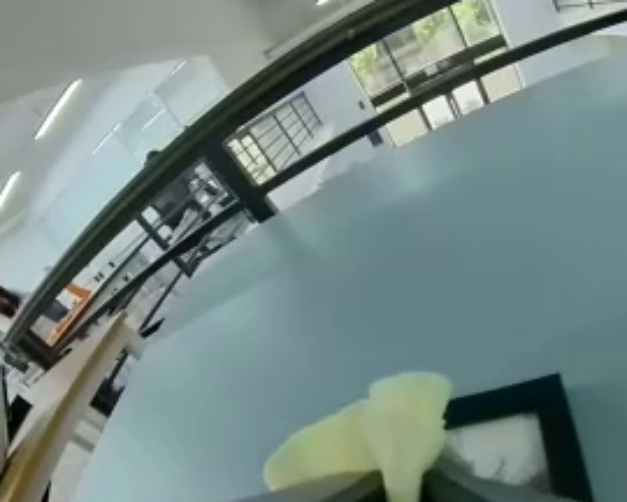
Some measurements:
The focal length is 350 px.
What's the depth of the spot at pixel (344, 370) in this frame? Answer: 24.9 cm from the camera.
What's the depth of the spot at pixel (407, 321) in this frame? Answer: 25.0 cm from the camera.
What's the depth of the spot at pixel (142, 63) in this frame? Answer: 346.5 cm from the camera.
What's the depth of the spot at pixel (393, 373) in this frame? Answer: 21.7 cm from the camera.
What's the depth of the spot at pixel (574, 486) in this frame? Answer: 9.2 cm from the camera.
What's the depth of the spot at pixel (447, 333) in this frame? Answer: 21.4 cm from the camera.
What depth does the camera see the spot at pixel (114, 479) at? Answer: 34.0 cm.
